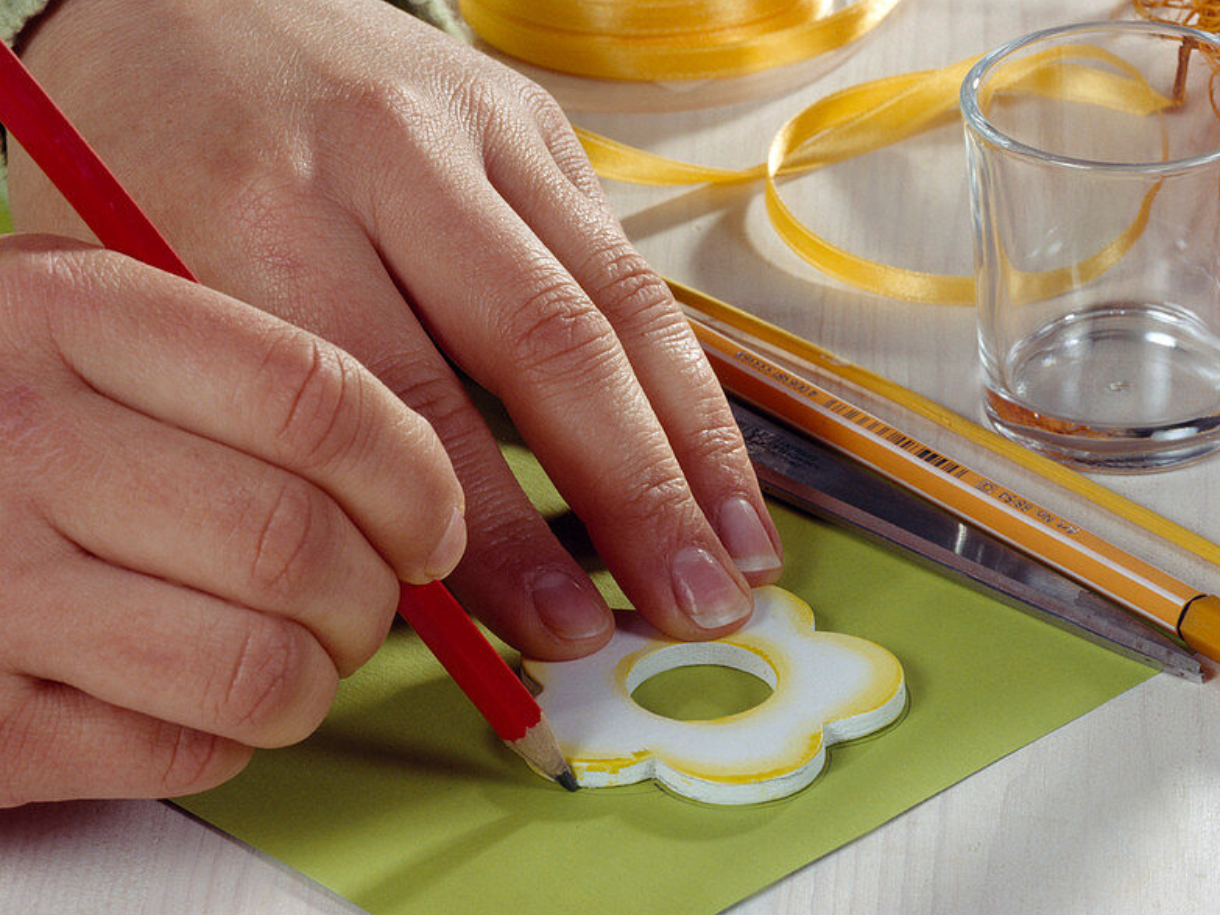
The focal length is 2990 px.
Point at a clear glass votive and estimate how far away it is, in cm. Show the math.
Location: (1121, 240)
Endpoints: (1121, 24), (1125, 469)
Size in the image = sqrt((1125 - 1121)^2 + (469 - 24)^2) = 445 px
Physical size: about 7.2 cm
Distance = focal length * physical size / size in the image = 2990 * 7.2 / 445 = 48.4 cm
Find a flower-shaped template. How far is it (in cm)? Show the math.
Location: (734, 742)
Endpoints: (552, 722), (902, 688)
Size in the image = sqrt((902 - 552)^2 + (722 - 688)^2) = 352 px
Physical size: about 5.0 cm
Distance = focal length * physical size / size in the image = 2990 * 5.0 / 352 = 42.5 cm
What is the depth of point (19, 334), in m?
0.39
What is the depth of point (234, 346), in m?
0.39
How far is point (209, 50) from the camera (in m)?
0.48
